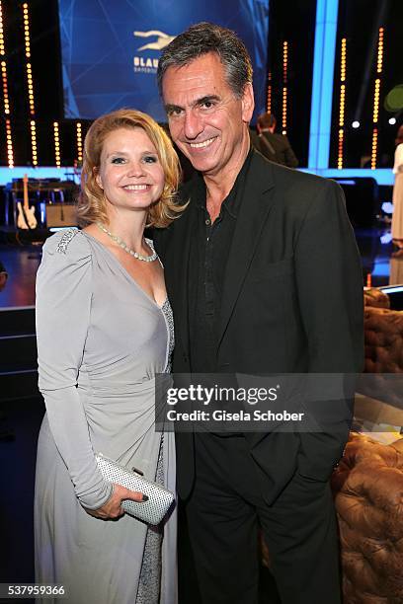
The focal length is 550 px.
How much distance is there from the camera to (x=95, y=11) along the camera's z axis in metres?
10.3

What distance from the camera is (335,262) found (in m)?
1.49

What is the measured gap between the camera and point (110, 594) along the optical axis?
170 centimetres

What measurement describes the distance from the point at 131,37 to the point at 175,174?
991 centimetres

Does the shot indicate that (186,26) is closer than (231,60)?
No

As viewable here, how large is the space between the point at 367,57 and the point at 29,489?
12168 mm

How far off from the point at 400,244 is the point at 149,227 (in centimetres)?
763

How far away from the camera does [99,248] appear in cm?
164

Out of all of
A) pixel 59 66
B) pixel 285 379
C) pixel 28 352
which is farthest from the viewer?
pixel 59 66

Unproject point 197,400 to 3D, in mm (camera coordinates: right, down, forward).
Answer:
(-14, 311, 1735)

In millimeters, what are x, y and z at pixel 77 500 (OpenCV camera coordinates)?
(-375, 602, 1662)

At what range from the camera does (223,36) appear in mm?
1583

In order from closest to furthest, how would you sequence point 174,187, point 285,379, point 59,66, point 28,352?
point 285,379 → point 174,187 → point 28,352 → point 59,66

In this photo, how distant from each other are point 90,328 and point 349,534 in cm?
113

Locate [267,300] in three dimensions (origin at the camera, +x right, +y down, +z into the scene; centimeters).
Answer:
(18, 0, 152)

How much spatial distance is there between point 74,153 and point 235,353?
1046cm

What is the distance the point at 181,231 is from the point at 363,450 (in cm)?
99

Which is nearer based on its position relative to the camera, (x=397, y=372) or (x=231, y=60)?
(x=231, y=60)

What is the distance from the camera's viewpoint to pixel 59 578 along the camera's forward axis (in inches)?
67.4

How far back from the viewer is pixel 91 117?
35.5ft

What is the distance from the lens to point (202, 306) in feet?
5.51

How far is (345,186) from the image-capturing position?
11477mm

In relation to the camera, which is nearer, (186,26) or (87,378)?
(87,378)
